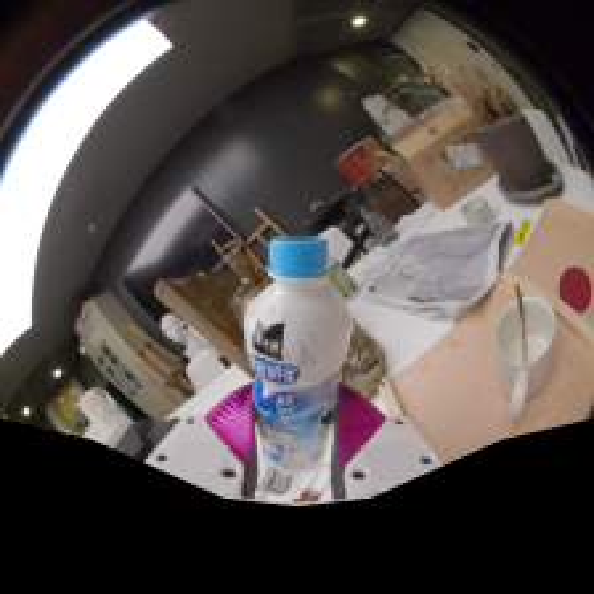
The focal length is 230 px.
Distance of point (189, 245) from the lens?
Its depth is about 221.4 centimeters.
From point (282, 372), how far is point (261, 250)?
They're about 232.6 centimeters apart.
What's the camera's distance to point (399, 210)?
Approximately 165.8 centimeters.
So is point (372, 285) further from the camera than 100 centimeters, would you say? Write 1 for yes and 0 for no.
0
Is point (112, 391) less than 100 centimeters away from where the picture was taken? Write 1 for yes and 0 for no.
0
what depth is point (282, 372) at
Estimated at 9.4 centimeters.
